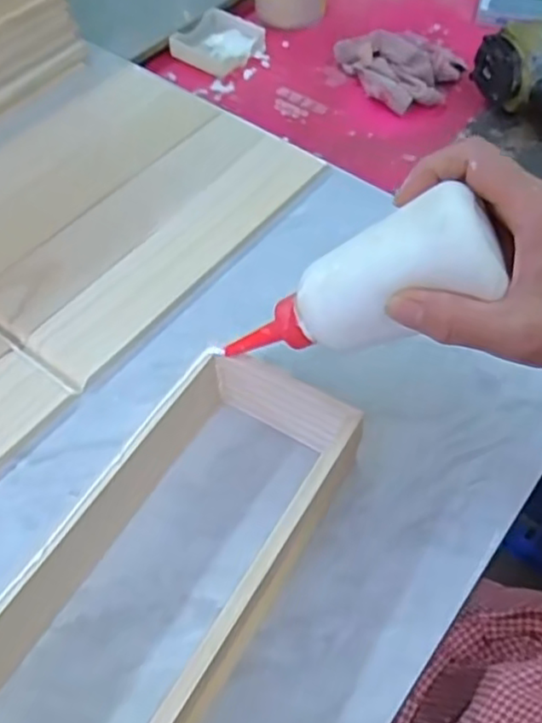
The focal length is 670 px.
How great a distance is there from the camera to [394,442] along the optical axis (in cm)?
41.9

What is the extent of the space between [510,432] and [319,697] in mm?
193

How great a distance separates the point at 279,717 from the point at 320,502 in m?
0.11

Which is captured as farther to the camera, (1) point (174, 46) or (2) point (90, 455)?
(1) point (174, 46)

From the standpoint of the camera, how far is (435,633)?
0.36 metres

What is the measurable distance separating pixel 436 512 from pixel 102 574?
0.631 ft

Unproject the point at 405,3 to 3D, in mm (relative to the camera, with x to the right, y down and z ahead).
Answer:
(148, -395, 728)

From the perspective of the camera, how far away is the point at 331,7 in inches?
28.99

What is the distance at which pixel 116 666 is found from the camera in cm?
35.3

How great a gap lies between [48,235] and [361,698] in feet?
1.25

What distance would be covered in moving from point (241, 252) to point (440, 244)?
9.48 inches

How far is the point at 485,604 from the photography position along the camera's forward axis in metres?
0.45

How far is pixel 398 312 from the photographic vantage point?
1.021ft

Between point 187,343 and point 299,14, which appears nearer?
point 187,343

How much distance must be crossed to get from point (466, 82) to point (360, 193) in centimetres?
19.8

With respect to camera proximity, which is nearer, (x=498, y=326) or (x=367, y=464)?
(x=498, y=326)

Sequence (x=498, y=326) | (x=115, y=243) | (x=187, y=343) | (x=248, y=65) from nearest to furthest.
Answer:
(x=498, y=326), (x=187, y=343), (x=115, y=243), (x=248, y=65)

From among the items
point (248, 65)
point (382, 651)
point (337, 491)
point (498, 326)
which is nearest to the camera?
point (498, 326)

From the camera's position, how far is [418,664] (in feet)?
1.15

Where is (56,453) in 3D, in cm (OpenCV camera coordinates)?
(-13.1, 5.6, 41.9)

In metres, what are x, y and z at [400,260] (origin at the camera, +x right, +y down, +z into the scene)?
(0.059, -0.046, 0.307)

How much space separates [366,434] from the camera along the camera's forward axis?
42.0cm

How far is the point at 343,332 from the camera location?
0.34 meters
